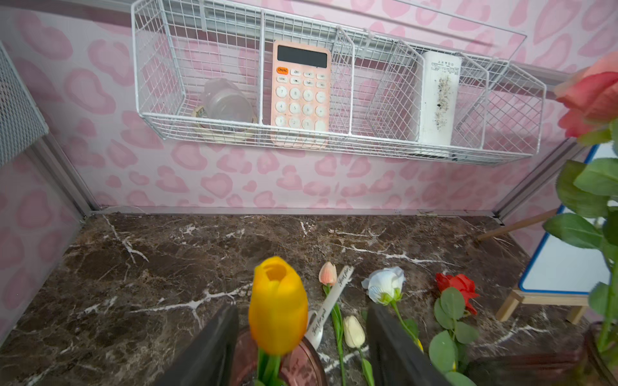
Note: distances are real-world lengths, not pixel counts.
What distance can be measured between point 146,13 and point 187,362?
1.223 feet

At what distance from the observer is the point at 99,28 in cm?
30.6

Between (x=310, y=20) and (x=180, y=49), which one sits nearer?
(x=310, y=20)

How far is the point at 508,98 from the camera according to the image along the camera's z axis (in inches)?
17.91

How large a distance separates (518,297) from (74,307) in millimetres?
796

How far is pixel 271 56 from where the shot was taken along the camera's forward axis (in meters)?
0.325

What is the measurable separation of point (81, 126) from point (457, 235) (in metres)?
0.894

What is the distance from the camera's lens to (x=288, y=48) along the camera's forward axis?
294mm

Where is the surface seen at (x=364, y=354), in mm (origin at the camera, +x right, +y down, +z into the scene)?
(110, 268, 380)

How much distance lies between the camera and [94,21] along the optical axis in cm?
30.0

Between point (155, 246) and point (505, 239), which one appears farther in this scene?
point (505, 239)

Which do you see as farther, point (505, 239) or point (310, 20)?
point (505, 239)

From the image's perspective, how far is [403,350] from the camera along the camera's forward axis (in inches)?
2.74

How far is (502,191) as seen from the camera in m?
0.682

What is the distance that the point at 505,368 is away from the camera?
315 mm

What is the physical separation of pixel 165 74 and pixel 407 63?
395 mm

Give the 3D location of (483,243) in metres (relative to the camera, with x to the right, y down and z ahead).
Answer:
(0.512, 0.134, 0.608)

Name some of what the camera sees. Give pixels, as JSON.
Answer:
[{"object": "yellow tulip", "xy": [277, 304]}]
